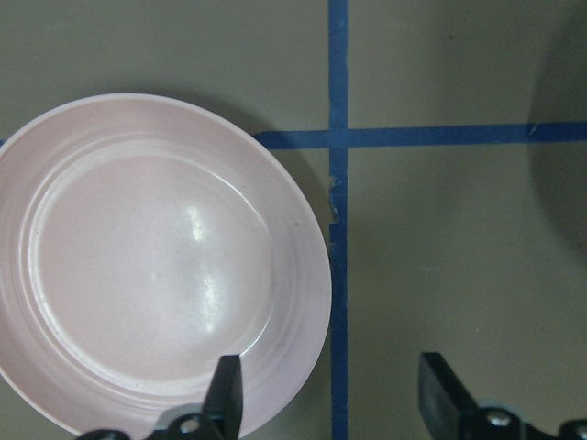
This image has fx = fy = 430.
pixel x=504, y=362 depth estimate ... 0.25 metres
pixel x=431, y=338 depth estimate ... 0.25 metres
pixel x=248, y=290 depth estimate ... 0.25 metres
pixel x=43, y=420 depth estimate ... 0.28 metres
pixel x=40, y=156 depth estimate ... 0.22 metres
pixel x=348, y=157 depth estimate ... 0.23 metres
